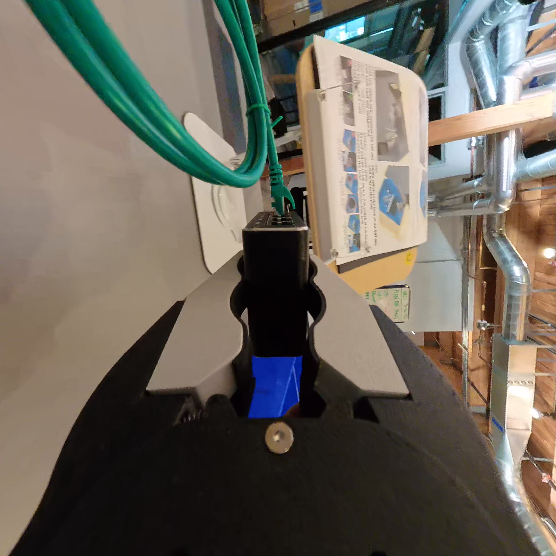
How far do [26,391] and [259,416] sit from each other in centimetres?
20.6

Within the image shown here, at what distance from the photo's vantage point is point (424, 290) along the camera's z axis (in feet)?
14.182

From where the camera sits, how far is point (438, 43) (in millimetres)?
3430

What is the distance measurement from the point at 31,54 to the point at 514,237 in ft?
15.370

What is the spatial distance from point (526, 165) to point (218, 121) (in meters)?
3.213

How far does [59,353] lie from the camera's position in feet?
0.510

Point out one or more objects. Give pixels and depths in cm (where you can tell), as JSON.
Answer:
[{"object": "green ethernet cord", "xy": [150, 120]}, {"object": "black switch", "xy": [275, 288], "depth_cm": 10.4}]

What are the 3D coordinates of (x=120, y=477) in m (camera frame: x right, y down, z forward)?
(-0.030, 0.037, 0.044)

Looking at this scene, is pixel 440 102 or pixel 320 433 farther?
pixel 440 102

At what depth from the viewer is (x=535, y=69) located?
6.905 ft

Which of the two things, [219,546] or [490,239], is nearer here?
[219,546]

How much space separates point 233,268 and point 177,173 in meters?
0.237

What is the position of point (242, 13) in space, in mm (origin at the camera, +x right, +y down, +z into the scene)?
(-17, -131, 115)

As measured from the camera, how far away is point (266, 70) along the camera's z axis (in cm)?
338.7

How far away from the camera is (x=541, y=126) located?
7.724 feet

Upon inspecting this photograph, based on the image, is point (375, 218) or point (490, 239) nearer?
point (375, 218)

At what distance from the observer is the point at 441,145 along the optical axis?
333.0cm

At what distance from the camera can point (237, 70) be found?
0.508m
